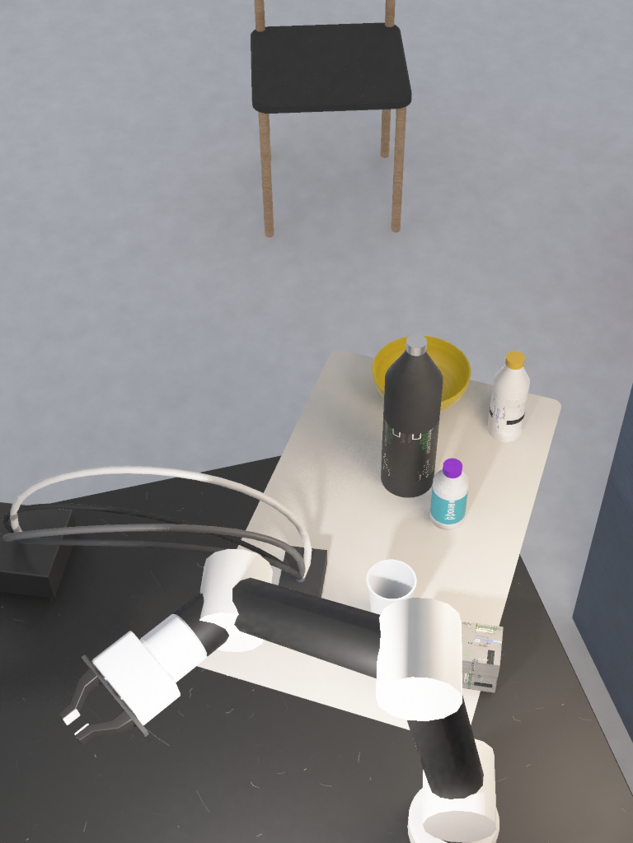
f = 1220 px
### Now find how far the bottle seen at [410, 421] is from the cup seen at [389, 584]. I need it in meters.
0.25 metres

### So how far away from us is the cup seen at [389, 584] in this picture in meters?
1.81 metres

### Work out how far the bottle seen at [410, 421] is from the camera's viewpoint. I need it in meters.
1.85 metres

### Less than 2.7 metres between the lens and the spot at pixel [5, 786]?
yes

### How far is the spot at pixel [40, 500] from me, looking through this camera in meters?
2.98 metres

### I want to know how far the spot at pixel [40, 500] is from the spot at pixel [460, 474]. I need it in meters.
1.43 metres

### Estimate the real-world distance between the spot at pixel [607, 802] and the spot at pixel [330, 459]. I need it in meters.
0.71 metres

